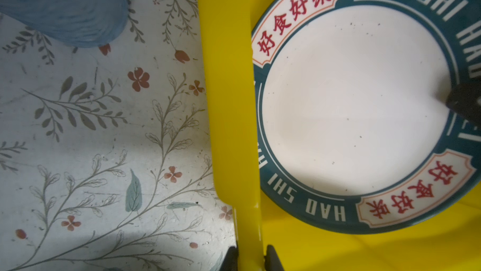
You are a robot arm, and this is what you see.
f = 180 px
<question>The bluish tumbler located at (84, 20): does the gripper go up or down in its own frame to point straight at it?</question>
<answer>Up</answer>
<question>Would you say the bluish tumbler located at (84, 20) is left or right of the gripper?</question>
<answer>Left</answer>
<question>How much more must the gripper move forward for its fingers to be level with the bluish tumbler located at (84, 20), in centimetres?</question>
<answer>7.1 centimetres</answer>
